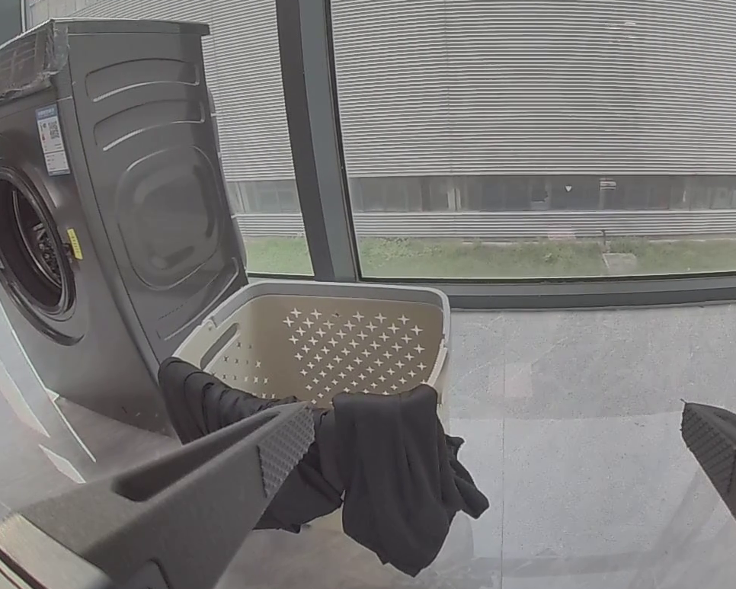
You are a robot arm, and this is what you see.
### What's the straight distance from the spot at [132, 120] over to the basket near [324, 339], in centimeters? Just the number.
53.2

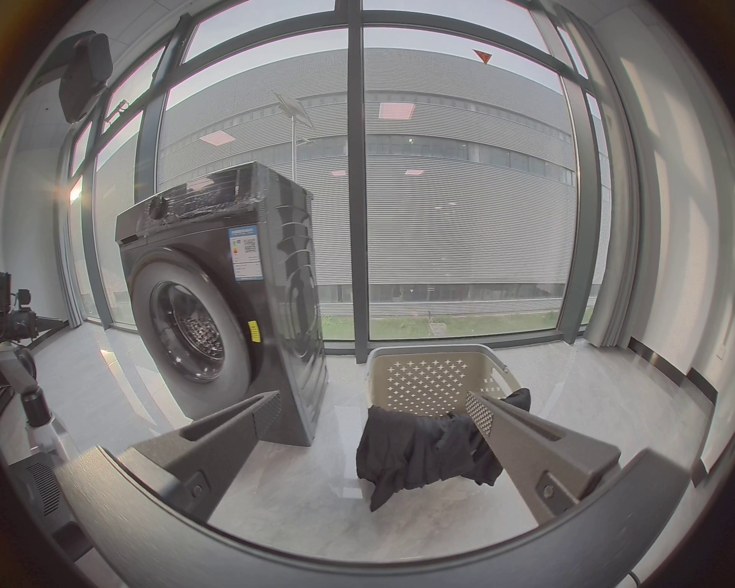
### What's the straight distance from the ribbed grey building near [460, 221] over to the spot at [513, 395], in centimeters? Just the number.
87.2

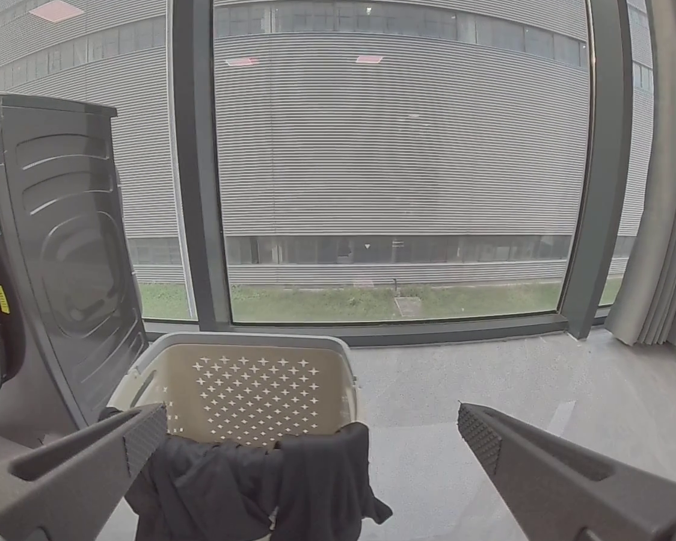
### What's the straight distance from the garment near [255, 497] over to the basket near [255, 382], in centimeters? Just the number.
27.3

